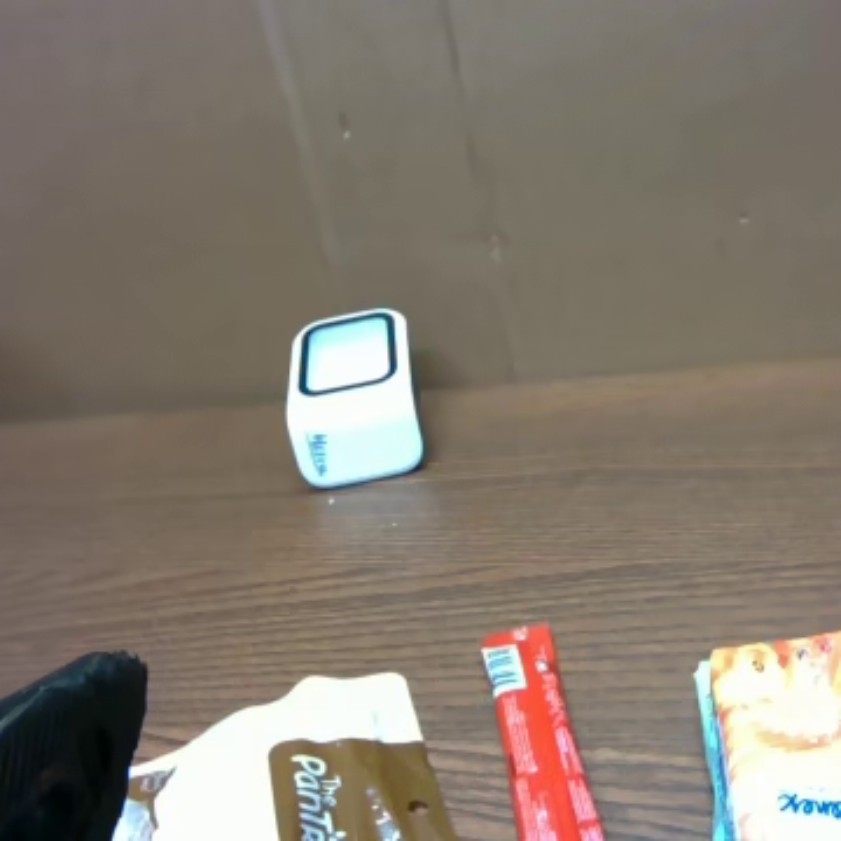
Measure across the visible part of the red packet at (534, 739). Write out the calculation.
True size ~ 2.6 cm
Endpoints: (506, 747), (570, 731)
Size in pixels = sqrt((570 - 506)**2 + (747 - 731)**2) = 66 px
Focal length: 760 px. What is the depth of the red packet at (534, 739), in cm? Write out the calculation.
Depth = focal length * true size / size in pixels = 760 * 2.6 / 66 = 29.9 cm
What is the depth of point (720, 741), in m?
0.247
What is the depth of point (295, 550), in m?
0.473
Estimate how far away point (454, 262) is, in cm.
61.6
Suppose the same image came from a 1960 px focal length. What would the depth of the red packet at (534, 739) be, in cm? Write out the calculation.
Depth = focal length * true size / size in pixels = 1960 * 2.6 / 66 = 77.2 cm
